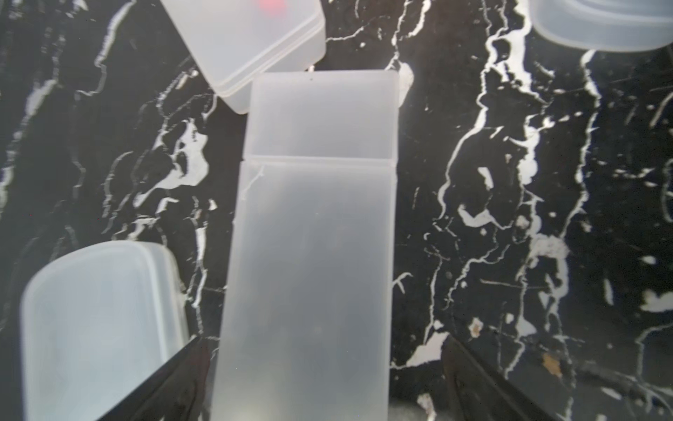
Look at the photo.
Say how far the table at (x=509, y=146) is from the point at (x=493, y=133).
~1.0 cm

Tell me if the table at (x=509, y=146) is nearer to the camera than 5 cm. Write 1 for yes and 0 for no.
0

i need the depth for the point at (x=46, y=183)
~14.9 cm

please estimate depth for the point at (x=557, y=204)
~11.5 cm

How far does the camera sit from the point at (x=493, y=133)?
~12.4 cm

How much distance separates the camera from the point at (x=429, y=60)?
~13.5 cm

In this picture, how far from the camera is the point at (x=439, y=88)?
~13.2 cm

